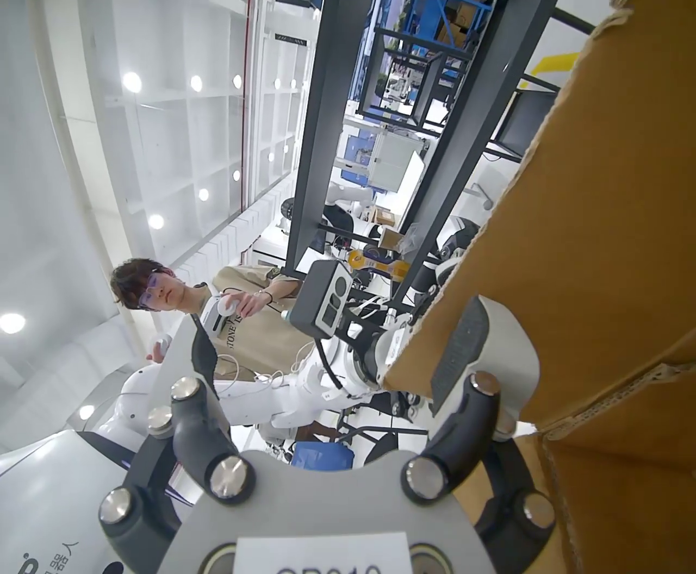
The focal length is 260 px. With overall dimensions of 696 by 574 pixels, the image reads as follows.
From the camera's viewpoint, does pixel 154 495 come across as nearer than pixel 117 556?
Yes

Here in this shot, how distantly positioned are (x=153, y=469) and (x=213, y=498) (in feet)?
0.098

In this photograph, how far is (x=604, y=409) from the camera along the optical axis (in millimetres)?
145

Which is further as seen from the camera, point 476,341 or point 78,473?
point 78,473

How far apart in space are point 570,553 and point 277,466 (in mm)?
186

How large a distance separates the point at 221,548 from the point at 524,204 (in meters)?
0.134

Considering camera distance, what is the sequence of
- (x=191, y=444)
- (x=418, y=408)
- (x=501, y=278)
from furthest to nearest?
1. (x=418, y=408)
2. (x=501, y=278)
3. (x=191, y=444)

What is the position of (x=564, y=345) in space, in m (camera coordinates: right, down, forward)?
(0.117, 0.028, 0.131)

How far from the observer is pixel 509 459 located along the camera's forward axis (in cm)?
7.6

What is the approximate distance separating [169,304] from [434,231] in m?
0.863

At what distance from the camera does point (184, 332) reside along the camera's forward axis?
0.336 ft

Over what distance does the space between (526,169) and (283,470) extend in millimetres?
123

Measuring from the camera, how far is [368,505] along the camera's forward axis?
54mm

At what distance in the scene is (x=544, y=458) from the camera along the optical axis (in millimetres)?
165

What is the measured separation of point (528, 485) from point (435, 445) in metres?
0.035

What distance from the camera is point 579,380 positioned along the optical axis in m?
0.143

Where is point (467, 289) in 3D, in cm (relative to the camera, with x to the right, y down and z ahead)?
(6.0, 0.0, 12.3)

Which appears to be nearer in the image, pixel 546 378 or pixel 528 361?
pixel 528 361

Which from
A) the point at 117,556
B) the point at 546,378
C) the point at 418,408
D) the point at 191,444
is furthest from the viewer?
the point at 117,556

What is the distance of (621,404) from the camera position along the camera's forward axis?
0.138 metres

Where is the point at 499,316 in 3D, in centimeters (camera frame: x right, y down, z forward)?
(5.3, 0.8, 8.5)

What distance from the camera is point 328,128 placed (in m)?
0.571

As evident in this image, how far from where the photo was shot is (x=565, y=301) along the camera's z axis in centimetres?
11.6
